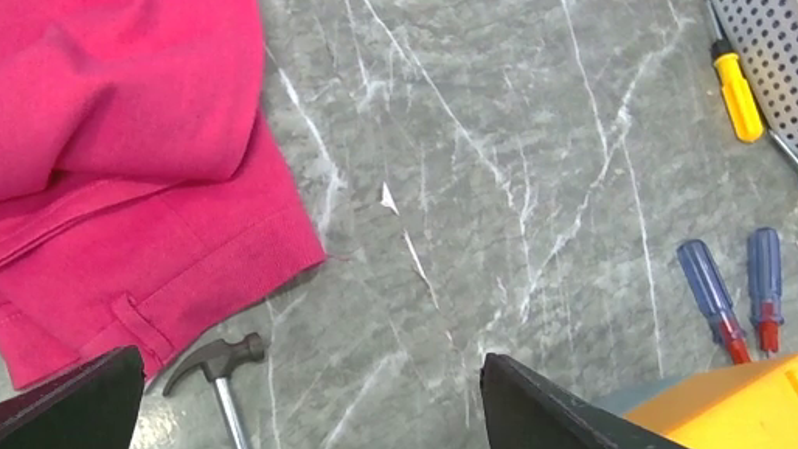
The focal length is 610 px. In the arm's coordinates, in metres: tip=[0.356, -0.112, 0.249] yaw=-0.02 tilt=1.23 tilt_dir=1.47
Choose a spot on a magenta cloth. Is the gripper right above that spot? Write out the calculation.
Magenta cloth: at (62, 160)
Where the gripper would land: (240, 447)
Error right in the image ≈ -0.112 m
Error up in the image ≈ 0.146 m
Image right, in the arm's axes = (cos(yaw), sin(yaw)) = (cos(-0.02), sin(-0.02)) = (1.000, -0.020)
Image up, in the arm's axes = (-sin(yaw), cos(yaw)) = (0.020, 1.000)
Move = error right × image right + error up × image up = -0.112 × (1.000, -0.020) + 0.146 × (0.020, 1.000) = (-0.109, 0.148) m
New position = tip + move = (0.356, -0.112) + (-0.109, 0.148) = (0.247, 0.036) m
Distance to move = √((-0.109)² + 0.148²) = 0.184 m
Lined up (within 0.02 m)? 0.184 ≥ 0.02, so no
